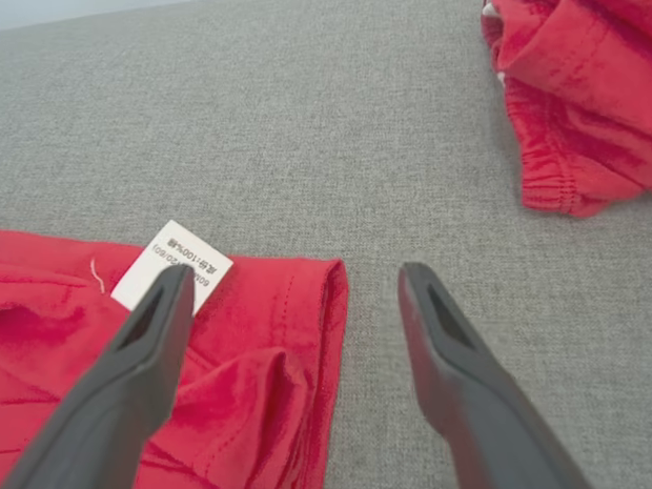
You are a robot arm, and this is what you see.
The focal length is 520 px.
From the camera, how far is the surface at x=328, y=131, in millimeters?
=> 228 millimeters
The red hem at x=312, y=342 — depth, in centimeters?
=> 15.9 centimeters
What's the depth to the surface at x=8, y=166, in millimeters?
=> 254 millimeters
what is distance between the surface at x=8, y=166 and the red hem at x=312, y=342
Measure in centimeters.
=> 19.5 centimeters
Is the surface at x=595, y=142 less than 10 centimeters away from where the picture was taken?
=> No
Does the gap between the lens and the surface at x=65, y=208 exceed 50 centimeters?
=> No
